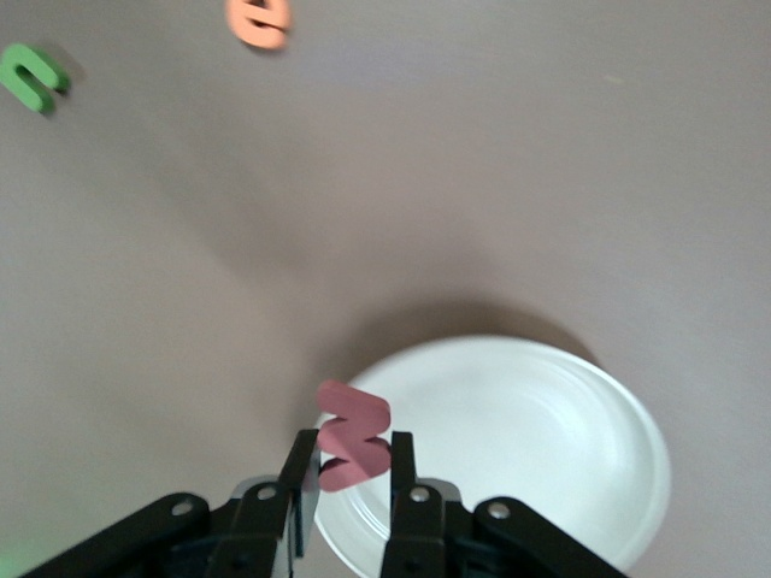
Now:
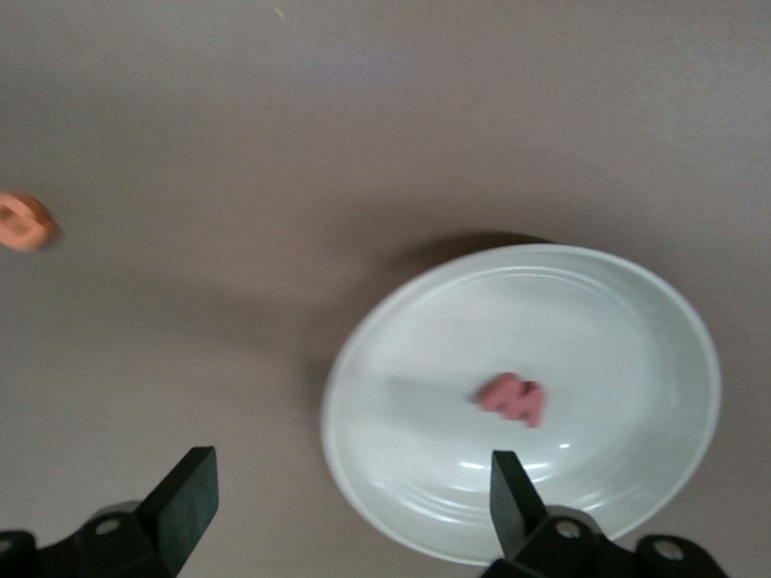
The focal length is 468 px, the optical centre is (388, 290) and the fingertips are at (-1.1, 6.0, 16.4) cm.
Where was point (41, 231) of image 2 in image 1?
[273, 37]
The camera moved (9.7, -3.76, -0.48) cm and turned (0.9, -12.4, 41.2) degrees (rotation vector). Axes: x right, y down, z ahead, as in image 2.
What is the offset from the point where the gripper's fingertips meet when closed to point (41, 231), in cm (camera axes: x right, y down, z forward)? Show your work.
Match in image 1: (273, 37)
Lens distortion: small
With the camera's turn undone = (273, 37) rotated by (-0.9, 12.4, -41.2) degrees = (244, 156)
Disparity in x = 244 − 41 = 203 px
Pixels from centre = 244 − 388 = -144 px
Depth = (focal length × move right − pixels from centre × move ahead) / disparity = (468 × 9.7 − (-144) × (-0.48)) / 203 = (4539.6 − 69.12) / 203 = 4470.48 / 203 = 22.0 cm
Right of the camera ≈ -16.5 cm
Down from the camera ≈ -2.8 cm
Offset = (right, down, depth) − fingertips = (-16.5, -2.8, 22.0) − (-1.1, 6.0, 16.4) = (-15.4, -8.8, 5.6) cm
Is that point where the fingertips would close? no
